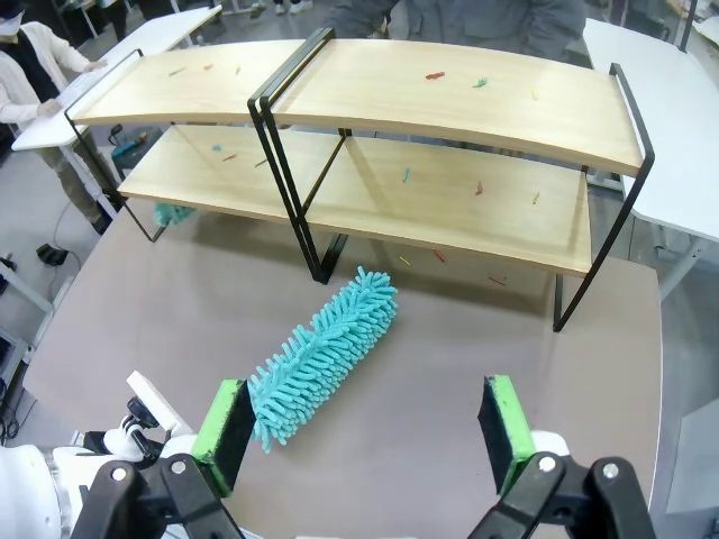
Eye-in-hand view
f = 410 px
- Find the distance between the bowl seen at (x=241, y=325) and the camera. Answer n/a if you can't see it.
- n/a
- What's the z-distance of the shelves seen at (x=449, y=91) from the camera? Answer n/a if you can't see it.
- Approximately 396 mm.
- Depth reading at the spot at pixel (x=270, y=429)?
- Approximately 439 mm.
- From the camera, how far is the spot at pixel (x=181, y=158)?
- Approximately 695 mm.
